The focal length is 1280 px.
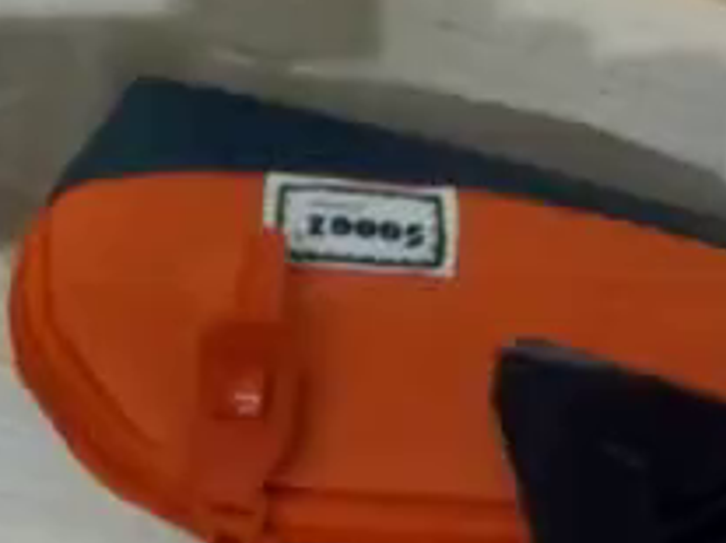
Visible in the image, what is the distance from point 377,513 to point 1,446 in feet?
0.45

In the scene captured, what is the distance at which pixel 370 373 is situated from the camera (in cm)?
22.9

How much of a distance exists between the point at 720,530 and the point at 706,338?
11.3 centimetres

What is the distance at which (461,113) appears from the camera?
29.0cm

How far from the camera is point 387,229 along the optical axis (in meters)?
0.25

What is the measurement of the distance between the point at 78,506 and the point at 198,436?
12.5cm

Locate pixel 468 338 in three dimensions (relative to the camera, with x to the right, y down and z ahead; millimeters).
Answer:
(19, 12, 238)

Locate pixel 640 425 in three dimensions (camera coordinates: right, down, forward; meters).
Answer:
(0.033, 0.019, 0.161)

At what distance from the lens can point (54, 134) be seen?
281mm

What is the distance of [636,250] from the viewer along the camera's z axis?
0.26 m

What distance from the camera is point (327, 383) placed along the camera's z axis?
226mm

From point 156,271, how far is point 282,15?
7.0 cm

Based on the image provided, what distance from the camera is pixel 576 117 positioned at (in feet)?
0.96

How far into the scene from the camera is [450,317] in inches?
9.46

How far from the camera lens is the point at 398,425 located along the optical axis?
8.79 inches

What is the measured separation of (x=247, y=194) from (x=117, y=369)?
46mm

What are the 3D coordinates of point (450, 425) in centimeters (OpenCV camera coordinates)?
(1.5, 2.7, 22.5)
